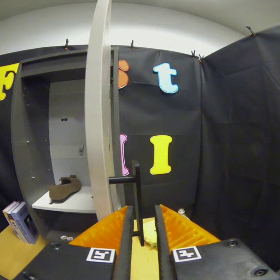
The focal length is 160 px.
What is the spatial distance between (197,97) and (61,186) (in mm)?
1223

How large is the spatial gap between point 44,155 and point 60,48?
35.48 inches

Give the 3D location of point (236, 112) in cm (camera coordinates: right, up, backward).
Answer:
(62.9, 20.7, -92.0)

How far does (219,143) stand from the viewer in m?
1.106

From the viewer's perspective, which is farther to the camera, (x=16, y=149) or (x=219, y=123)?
(x=219, y=123)

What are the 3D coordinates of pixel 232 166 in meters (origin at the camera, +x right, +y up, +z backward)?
(0.625, -0.209, -0.975)

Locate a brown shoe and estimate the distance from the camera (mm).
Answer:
(64,188), 558 mm

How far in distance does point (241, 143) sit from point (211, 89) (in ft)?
1.821

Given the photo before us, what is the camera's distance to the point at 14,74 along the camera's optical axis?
29.31 inches

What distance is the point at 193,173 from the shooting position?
4.317ft

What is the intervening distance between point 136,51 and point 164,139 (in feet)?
2.672

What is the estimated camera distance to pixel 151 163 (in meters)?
1.206

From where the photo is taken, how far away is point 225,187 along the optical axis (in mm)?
1026

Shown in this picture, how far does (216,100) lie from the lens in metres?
1.116

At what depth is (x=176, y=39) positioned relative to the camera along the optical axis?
131.0 cm

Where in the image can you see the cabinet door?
(98,100)

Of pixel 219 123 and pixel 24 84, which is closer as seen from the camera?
pixel 24 84

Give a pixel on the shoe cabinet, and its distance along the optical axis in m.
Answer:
(31, 141), 0.548 m

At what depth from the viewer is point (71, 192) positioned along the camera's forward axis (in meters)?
0.598

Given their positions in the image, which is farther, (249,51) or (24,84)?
(249,51)
